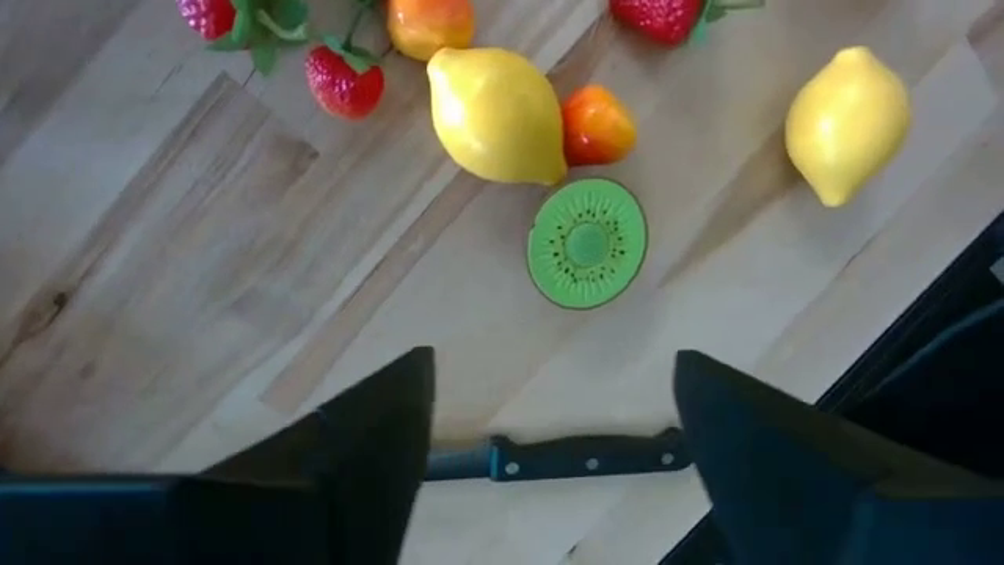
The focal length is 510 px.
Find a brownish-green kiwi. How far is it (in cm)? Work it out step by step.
Location: (587, 244)
Opposite edges: (587, 179), (587, 308)
Size in the image = 308 - 179 = 129 px
Real size ~ 4.9 cm
Depth = focal length * real size / size in the image = 510 * 4.9 / 129 = 19.4 cm
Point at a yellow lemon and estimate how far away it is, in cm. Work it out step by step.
Location: (849, 115)
Opposite edges: (805, 85), (884, 163)
Size in the image = sqrt((884 - 805)**2 + (163 - 85)**2) = 111 px
Real size ~ 4.5 cm
Depth = focal length * real size / size in the image = 510 * 4.5 / 111 = 20.7 cm
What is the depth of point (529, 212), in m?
0.22
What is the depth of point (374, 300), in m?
0.21
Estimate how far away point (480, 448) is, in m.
0.24
